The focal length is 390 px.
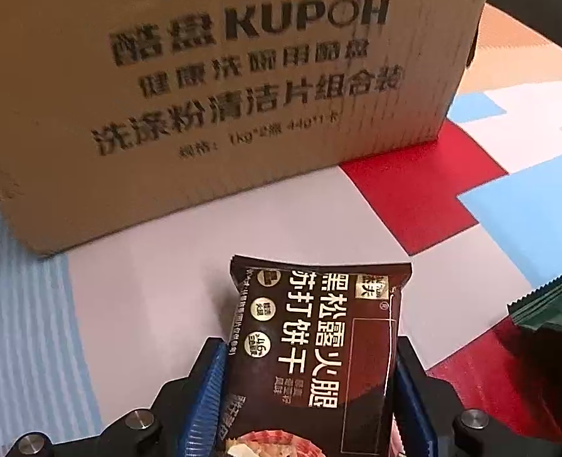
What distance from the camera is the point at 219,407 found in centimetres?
10.0

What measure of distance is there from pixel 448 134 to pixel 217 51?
163 mm

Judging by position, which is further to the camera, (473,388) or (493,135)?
(493,135)

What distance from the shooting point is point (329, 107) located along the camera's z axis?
0.538 feet

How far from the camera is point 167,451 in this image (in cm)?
6.9

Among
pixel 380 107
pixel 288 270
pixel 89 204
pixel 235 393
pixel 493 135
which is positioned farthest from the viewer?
pixel 493 135

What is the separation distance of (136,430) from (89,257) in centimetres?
11.6

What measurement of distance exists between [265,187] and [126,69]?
95mm

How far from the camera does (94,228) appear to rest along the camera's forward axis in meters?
0.16

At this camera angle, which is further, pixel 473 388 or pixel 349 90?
pixel 349 90

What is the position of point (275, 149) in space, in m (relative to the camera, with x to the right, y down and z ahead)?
(-0.003, -0.036, 0.172)

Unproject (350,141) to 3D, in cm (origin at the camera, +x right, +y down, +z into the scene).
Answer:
(3.4, -4.4, 18.7)

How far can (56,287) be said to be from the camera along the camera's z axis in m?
0.16

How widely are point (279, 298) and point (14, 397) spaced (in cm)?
12.3

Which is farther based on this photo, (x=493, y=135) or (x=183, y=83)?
(x=493, y=135)

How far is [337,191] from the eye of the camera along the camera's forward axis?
0.19 metres

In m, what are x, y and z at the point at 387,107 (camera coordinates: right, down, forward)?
(0.051, -0.060, 0.176)

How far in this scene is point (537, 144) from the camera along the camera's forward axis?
225 mm

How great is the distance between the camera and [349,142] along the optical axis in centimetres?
18.8

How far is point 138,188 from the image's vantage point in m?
0.16

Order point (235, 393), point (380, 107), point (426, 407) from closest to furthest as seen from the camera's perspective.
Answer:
point (426, 407) < point (235, 393) < point (380, 107)

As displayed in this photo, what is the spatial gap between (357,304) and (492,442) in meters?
0.06

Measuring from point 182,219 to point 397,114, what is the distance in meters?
0.12
